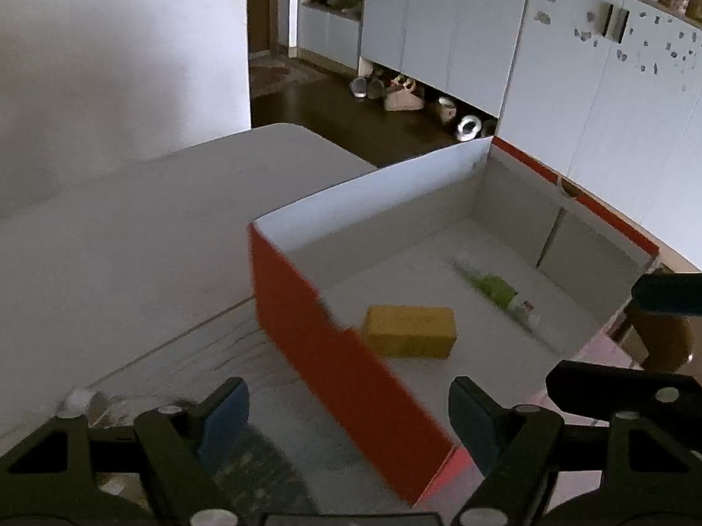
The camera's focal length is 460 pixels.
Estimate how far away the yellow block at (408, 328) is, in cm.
37.7
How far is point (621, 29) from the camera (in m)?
1.357
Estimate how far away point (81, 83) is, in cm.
94.4
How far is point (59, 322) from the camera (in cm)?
37.3
